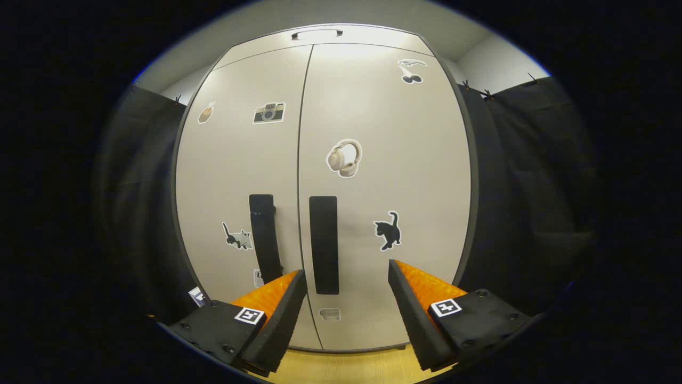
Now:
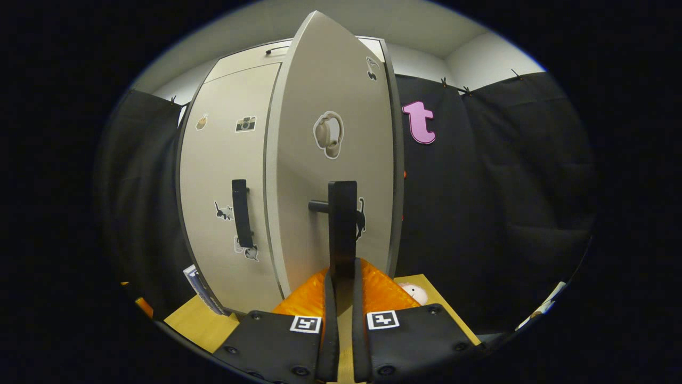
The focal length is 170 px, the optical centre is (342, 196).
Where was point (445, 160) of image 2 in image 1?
hidden
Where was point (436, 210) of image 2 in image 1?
hidden
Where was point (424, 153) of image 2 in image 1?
hidden
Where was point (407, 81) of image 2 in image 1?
hidden
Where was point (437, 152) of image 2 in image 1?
hidden
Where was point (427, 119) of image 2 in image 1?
hidden
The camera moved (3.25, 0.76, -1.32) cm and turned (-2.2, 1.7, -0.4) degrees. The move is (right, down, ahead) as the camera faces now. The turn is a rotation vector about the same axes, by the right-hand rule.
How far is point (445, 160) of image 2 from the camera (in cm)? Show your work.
Same point in image 1: hidden, so can't triangulate
Estimated depth ~ 41.8 cm
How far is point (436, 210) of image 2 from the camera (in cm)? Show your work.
Same point in image 1: hidden, so can't triangulate
Estimated depth ~ 43.1 cm
